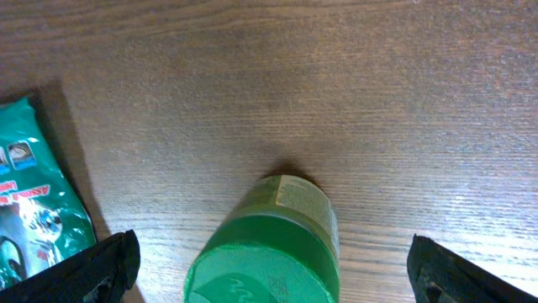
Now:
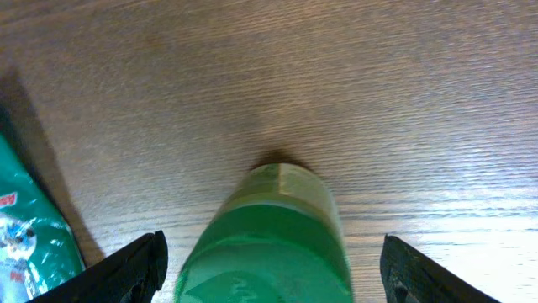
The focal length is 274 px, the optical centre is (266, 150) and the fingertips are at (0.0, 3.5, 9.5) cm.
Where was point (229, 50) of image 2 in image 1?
[242, 83]
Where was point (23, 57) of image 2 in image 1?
[65, 69]
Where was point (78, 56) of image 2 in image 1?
[112, 73]
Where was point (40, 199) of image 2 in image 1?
[68, 192]
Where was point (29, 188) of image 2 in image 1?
[59, 181]
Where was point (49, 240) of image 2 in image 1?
[72, 228]
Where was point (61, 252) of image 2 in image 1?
[81, 239]
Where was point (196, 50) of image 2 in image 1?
[213, 79]
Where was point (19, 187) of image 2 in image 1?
[52, 180]
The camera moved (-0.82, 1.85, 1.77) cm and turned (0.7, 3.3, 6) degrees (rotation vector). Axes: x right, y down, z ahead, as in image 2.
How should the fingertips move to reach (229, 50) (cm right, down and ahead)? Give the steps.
In image 1: (242, 83)
Lens distortion: small
Without the rotation = (242, 83) rotated by (-0.7, -3.3, -6) degrees = (219, 90)
Parallax in y = 90 - 50 = 40 px
Pixels from centre = 90 - 150 = -60 px
Depth = (focal length * move down - pixels from centre * move ahead) / parallax = (274 * 1.85 - (-60) * 1.77) / 40 = (506.9 - (-106.2)) / 40 = 613.1 / 40 = 15.3 cm
Right of the camera = (x - centre x) * depth / focal length = (229 - 266) * 15.3 / 274 = -2.1 cm
Down from the camera = (y - centre y) * depth / focal length = (50 - 150) * 15.3 / 274 = -5.6 cm
Offset = (right, down, depth) - fingertips = (-2.1, -5.6, 15.3) - (0.0, 3.5, 9.5) = (-2.1, -9.1, 5.8) cm
Would closing now pinch that exact spot? no
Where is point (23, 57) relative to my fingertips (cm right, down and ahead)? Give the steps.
In image 1: (65, 69)
Lens distortion: small
Without the rotation = (65, 69) rotated by (-0.7, -3.3, -6) degrees = (33, 92)
Parallax in y = 92 - 57 = 35 px
Pixels from centre = 92 - 150 = -58 px
Depth = (focal length * move down - pixels from centre * move ahead) / parallax = (274 * 1.85 - (-58) * 1.77) / 35 = (506.9 - (-102.66)) / 35 = 609.56 / 35 = 17.4 cm
Right of the camera ≈ -15.7 cm
Down from the camera ≈ -6.0 cm
Offset = (right, down, depth) - fingertips = (-15.7, -6.0, 17.4) - (0.0, 3.5, 9.5) = (-15.7, -9.5, 7.9) cm
Would closing now pinch that exact spot? no
